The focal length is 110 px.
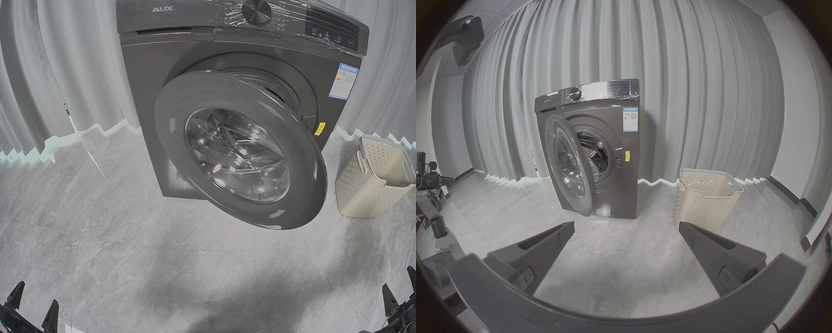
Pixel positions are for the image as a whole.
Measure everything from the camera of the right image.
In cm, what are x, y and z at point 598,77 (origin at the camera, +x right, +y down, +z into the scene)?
(-23.9, -83.2, 85.5)

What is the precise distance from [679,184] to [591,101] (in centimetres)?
66.0

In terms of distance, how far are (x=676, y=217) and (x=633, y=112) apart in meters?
0.679

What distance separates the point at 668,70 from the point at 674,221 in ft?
4.018

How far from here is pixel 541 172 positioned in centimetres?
127.8

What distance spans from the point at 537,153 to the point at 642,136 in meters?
1.271

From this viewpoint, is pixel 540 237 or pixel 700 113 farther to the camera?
pixel 700 113

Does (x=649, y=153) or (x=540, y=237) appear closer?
(x=540, y=237)

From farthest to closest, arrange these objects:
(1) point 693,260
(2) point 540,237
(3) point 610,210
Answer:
(3) point 610,210 → (1) point 693,260 → (2) point 540,237

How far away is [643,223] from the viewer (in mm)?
732

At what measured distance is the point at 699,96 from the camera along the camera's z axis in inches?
30.70

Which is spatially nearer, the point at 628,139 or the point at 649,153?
the point at 628,139

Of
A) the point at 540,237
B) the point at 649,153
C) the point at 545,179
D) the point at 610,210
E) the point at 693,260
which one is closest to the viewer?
the point at 540,237

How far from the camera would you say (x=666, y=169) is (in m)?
1.122

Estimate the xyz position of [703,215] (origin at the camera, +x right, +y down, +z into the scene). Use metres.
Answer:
(0.469, 0.290, 0.542)

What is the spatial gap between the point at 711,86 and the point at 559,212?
1.734m

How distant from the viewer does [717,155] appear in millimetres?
982

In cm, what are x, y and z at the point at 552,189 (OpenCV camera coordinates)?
(-79.0, 25.5, 110.3)

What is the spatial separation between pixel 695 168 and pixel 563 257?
4.479 feet

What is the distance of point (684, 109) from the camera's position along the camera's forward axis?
0.848 metres

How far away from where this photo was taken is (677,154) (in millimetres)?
1026

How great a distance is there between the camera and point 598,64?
0.802 m

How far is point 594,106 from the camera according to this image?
47.3 centimetres
